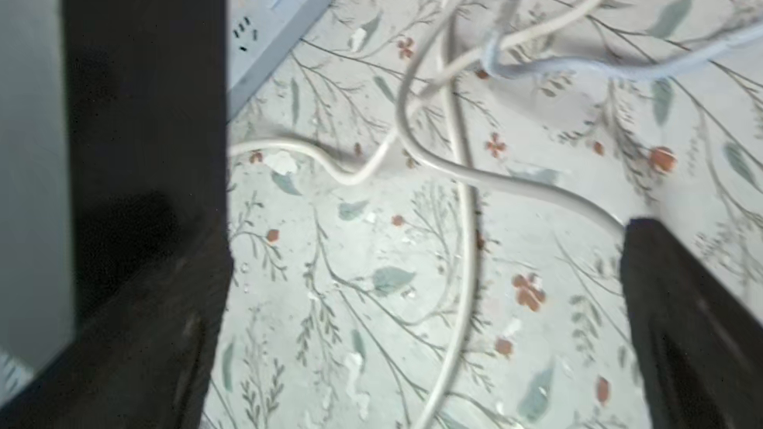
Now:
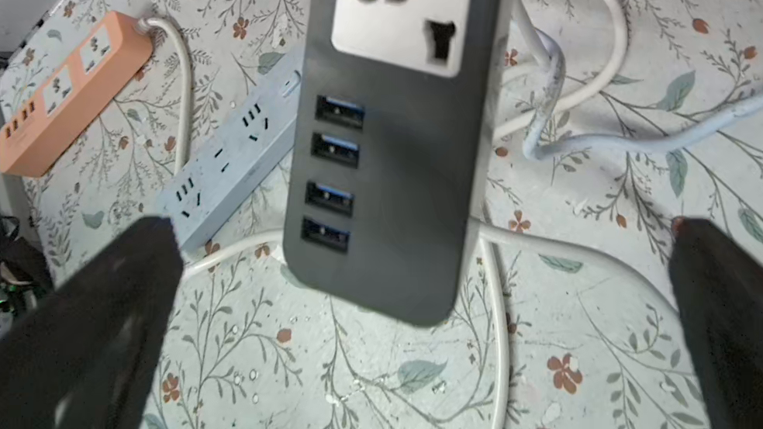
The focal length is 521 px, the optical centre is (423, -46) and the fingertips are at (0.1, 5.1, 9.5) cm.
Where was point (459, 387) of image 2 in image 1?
[427, 295]
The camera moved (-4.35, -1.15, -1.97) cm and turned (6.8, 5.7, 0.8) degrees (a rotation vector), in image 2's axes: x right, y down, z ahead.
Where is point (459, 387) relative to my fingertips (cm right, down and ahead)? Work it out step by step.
Match in image 1: (427, 295)
Lens distortion: small
Corrected for the turn = (427, 295) rotated by (-6.8, -5.7, -0.8) degrees = (379, 393)
Parallax in x = 379 - 459 = -80 px
Pixels from centre = 379 - 423 = -44 px
Depth = (focal length · move right - pixels from centre · move ahead) / parallax = (521 · (-4.35) - (-44) · (-1.97)) / (-80) = (-2266.35 - 86.68) / (-80) = -2353.03 / (-80) = 29.4 cm
Right of the camera ≈ 2.0 cm
Down from the camera ≈ 22.8 cm
Offset = (right, down, depth) - fingertips = (2.0, 22.8, 29.4) - (0.1, 5.1, 9.5) = (1.9, 17.7, 19.9) cm
Would the fingertips close on that exact spot? no
